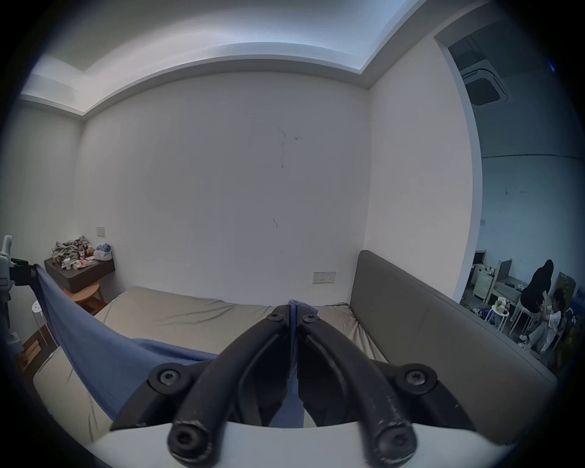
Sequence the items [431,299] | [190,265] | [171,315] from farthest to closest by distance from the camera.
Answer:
[190,265], [171,315], [431,299]

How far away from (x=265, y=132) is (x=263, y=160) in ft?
0.70

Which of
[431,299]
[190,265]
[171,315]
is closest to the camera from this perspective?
[431,299]

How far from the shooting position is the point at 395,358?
0.64 meters

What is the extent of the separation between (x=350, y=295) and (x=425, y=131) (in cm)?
128.5

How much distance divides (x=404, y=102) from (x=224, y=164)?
4.054 ft

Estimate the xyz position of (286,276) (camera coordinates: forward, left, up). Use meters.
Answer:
(1.267, 0.041, -0.314)

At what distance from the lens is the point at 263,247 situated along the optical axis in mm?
1209

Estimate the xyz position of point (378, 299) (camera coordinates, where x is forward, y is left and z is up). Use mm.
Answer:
(915, -521, -393)

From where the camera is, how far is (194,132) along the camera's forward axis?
1004 mm

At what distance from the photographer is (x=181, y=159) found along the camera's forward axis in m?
1.03

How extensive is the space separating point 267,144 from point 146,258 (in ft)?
4.46

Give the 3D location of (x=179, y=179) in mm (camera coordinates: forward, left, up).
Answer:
(1058, 826, 405)

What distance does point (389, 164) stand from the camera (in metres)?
0.93

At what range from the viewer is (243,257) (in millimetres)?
1210

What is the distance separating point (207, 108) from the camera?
3.191 feet

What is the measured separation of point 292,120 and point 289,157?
0.28 meters

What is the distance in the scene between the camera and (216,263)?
47.24 inches

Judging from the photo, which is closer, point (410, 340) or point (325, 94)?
point (410, 340)

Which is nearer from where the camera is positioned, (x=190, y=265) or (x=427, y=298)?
(x=427, y=298)

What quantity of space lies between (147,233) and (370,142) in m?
1.91

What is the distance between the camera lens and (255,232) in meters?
1.19

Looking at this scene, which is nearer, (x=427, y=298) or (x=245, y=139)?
(x=427, y=298)
